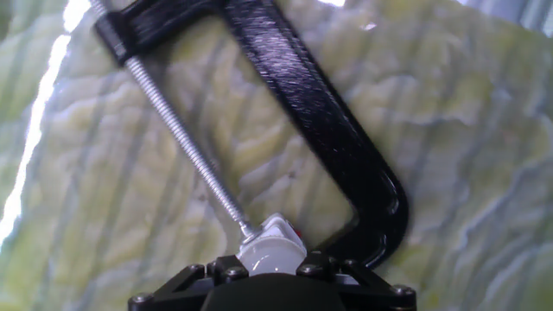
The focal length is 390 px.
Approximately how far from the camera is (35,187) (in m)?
0.334

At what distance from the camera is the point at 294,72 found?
315 millimetres

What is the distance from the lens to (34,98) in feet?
1.083

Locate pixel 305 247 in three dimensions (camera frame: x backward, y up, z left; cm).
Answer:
(-32.8, -8.0, -2.2)

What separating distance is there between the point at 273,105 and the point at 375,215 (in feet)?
0.405

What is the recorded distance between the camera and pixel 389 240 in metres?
0.318

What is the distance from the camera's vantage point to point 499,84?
32.7cm

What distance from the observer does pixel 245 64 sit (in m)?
0.327

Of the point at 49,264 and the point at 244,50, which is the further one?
the point at 49,264

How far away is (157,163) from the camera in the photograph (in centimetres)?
33.1

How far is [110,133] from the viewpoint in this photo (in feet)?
1.085

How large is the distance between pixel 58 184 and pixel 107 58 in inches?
4.52

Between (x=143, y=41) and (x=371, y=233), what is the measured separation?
0.236m

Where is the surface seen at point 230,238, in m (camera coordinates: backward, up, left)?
(-0.334, -0.074, 0.042)

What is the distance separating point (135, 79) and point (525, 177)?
338 mm

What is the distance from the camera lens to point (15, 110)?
13.02 inches

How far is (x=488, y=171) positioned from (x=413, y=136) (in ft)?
0.227

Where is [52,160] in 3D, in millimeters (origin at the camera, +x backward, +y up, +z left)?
(-332, -7, 192)

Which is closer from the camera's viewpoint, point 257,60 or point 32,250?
point 257,60

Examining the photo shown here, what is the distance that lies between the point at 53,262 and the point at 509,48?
0.425 meters
